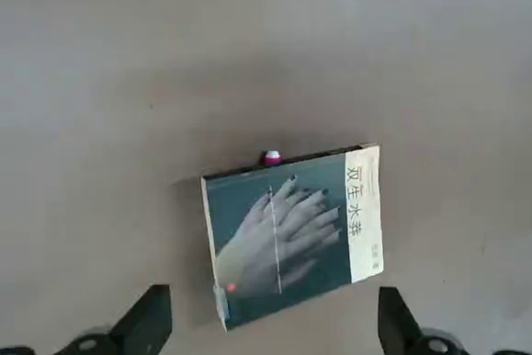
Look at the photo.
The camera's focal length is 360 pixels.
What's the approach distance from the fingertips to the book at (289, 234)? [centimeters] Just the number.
22.2
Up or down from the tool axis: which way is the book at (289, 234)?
down
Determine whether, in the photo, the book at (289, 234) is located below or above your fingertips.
above
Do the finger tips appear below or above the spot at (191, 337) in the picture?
above
